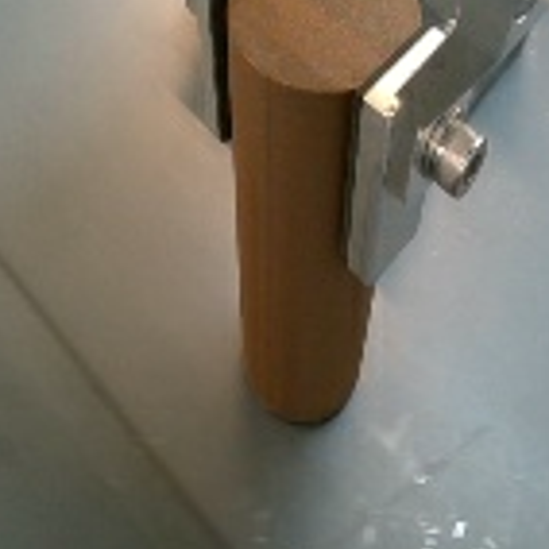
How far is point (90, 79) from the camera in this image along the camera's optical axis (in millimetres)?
258

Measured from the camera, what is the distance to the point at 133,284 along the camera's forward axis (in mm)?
215

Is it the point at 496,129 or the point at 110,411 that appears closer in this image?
the point at 110,411

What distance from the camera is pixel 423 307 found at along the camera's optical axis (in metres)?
0.217

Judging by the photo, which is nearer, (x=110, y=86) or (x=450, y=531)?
(x=450, y=531)

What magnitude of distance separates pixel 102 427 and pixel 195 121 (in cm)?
11.2

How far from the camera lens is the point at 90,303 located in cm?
21.0

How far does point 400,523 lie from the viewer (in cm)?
18.3

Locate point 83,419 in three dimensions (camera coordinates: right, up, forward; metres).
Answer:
(-0.055, -0.031, 0.173)

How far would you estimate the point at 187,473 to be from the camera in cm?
18.6

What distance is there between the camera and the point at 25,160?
0.236 metres

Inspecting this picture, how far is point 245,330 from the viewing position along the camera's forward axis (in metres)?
0.184

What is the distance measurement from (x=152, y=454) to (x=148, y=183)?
3.31 inches

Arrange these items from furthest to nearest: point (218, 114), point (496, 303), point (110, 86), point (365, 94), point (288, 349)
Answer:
point (110, 86)
point (496, 303)
point (288, 349)
point (218, 114)
point (365, 94)

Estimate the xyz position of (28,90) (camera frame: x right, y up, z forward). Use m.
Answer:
(-0.103, 0.058, 0.253)

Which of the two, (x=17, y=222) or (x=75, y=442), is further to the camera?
(x=17, y=222)

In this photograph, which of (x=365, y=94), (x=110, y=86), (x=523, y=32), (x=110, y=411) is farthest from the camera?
(x=523, y=32)

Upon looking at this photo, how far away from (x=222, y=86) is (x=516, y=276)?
136mm

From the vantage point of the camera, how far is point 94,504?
160mm

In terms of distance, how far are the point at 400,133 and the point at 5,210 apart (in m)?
0.168

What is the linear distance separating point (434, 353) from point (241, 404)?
6.8cm

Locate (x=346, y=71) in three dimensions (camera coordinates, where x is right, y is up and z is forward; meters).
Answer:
(0.014, 0.030, 0.119)

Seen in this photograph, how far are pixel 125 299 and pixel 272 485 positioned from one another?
2.82 inches
